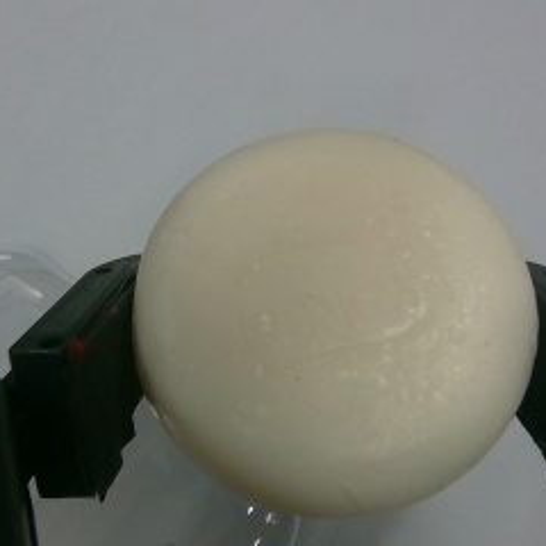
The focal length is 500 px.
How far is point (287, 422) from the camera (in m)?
0.067
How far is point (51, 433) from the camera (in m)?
0.068
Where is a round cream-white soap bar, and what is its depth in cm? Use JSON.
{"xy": [337, 305], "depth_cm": 7.2}
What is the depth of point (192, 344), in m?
0.072
